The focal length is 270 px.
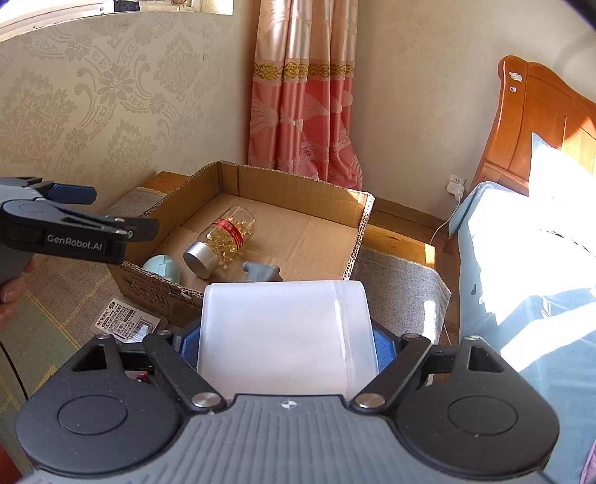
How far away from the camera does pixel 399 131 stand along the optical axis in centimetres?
117.1

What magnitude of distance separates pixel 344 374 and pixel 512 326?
682mm

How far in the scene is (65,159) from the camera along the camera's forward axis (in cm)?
31.6

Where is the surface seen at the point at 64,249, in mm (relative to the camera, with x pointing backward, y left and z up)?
(-116, 122, 3)

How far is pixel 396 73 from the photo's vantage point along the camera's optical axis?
0.997m

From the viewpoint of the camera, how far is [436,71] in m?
0.912

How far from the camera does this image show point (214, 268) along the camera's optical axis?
0.298 m

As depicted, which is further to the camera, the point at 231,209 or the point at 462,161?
the point at 462,161

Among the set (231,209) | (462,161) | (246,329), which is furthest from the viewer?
(462,161)

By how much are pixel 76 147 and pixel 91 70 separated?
0.435 feet

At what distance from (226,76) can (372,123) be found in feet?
2.669

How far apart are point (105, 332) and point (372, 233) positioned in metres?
0.400

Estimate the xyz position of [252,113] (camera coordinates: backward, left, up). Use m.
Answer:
(-0.808, 0.115, 0.457)

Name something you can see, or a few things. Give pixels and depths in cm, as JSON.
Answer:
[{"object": "box", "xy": [298, 186], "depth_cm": 40.5}, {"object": "frosted white plastic container", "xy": [283, 334], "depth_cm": 10.2}, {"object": "flat printed packet", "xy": [124, 323], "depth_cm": 26.7}]

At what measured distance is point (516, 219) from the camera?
72.9 centimetres

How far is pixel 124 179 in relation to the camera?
1.523 feet

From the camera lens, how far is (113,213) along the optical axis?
416 millimetres

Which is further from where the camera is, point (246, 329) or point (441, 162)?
point (441, 162)
